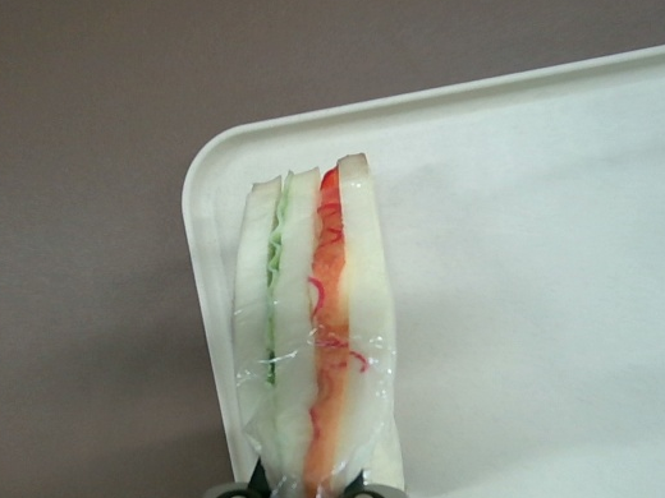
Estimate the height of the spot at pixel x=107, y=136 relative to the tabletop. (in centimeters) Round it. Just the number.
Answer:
0
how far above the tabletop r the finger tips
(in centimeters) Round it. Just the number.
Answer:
7
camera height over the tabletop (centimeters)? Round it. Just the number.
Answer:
23
